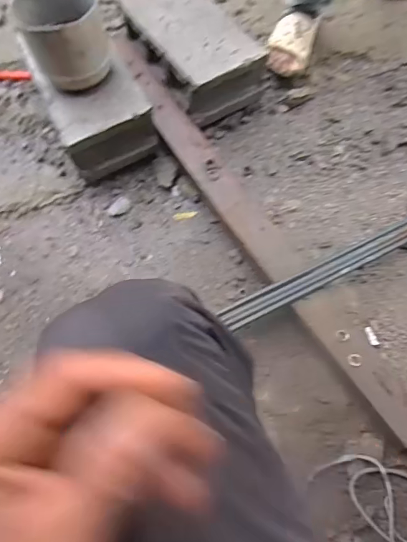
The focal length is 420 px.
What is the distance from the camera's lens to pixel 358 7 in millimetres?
1094

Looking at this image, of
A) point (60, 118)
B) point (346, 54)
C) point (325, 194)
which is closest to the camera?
point (60, 118)

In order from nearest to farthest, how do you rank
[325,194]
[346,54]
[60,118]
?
[60,118] → [325,194] → [346,54]

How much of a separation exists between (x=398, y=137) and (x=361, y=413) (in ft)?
2.090

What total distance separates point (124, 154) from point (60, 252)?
0.257 m

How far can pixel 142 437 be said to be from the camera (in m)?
0.155

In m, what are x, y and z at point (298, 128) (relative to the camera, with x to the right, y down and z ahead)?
(0.225, -0.336, 0.979)

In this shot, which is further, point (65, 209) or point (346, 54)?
point (346, 54)

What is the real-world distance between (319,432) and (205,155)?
57.8 cm

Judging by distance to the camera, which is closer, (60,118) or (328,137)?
(60,118)

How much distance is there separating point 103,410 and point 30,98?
1.068 metres

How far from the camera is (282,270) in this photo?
2.531 feet

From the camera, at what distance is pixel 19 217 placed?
919mm

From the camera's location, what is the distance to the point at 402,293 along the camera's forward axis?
829 mm

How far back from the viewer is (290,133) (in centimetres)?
97.7

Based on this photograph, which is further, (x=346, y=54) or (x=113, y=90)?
(x=346, y=54)

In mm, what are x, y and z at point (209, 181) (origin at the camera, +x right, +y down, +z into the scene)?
(13, -185, 863)

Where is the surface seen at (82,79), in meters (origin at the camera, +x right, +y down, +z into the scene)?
(-0.239, -0.380, 0.830)

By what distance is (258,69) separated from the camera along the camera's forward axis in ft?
3.055

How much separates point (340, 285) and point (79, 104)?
644 mm

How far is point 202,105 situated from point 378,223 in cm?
46.1

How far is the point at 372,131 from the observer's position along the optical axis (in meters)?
0.971

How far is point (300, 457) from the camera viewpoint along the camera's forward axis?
0.694 m
